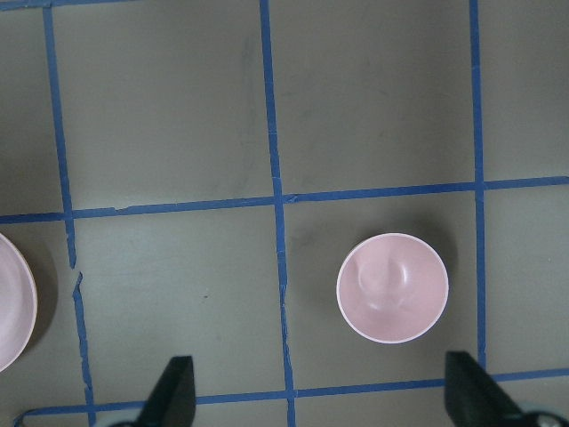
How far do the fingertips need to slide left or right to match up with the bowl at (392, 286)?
109 mm right

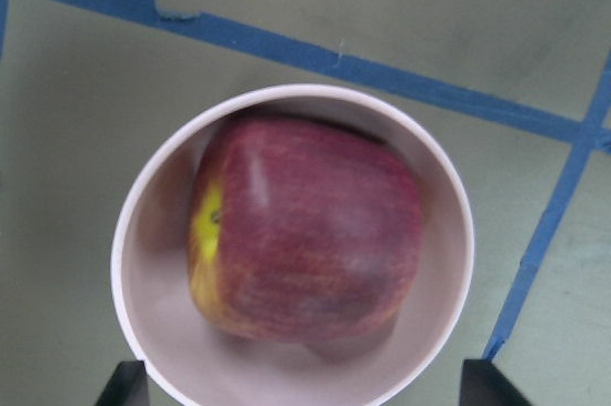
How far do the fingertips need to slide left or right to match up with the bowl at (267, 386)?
11 mm left

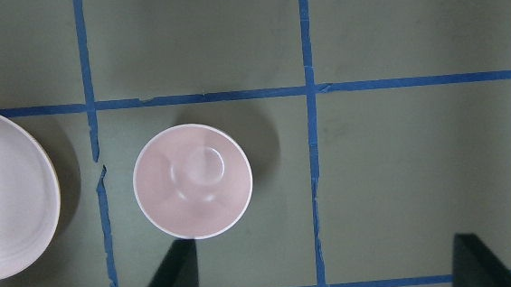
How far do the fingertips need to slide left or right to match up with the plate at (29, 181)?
306 mm left

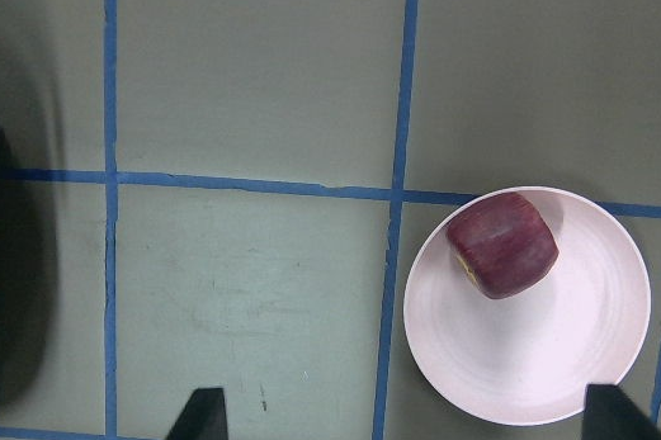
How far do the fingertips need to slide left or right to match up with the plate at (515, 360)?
113 mm right

